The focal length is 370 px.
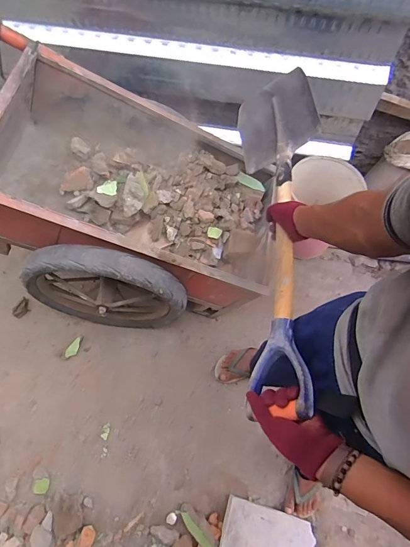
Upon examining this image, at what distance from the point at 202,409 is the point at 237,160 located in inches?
37.26

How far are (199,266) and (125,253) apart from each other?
21.8 cm

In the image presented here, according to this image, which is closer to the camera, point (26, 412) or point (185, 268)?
point (185, 268)

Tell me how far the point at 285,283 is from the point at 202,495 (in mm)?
961

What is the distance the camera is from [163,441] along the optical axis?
1.355 metres

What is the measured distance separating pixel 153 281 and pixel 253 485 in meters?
0.825

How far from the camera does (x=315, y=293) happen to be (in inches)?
62.79

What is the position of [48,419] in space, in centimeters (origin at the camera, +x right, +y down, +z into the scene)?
(-58.6, 54.8, 138.5)

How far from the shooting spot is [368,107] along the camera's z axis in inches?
53.57

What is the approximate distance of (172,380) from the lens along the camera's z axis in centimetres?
141.8

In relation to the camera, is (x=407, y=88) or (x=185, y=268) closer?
(x=185, y=268)

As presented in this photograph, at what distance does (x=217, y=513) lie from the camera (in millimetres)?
1257

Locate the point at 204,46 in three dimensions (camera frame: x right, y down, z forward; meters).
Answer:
(-0.003, -0.782, 1.274)

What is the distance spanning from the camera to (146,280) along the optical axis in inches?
42.06

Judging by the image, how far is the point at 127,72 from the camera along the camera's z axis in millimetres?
1356

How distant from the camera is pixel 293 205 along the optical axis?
788 millimetres

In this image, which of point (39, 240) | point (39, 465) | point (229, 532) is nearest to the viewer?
point (39, 240)

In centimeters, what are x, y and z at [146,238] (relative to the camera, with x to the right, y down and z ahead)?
(-20.2, -12.1, 128.4)

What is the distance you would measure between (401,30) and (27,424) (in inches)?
72.56

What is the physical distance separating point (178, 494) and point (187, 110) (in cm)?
143.5

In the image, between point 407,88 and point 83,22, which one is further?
point 407,88

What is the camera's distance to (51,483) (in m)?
1.296

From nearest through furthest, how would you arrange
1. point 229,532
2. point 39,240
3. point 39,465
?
1. point 39,240
2. point 229,532
3. point 39,465
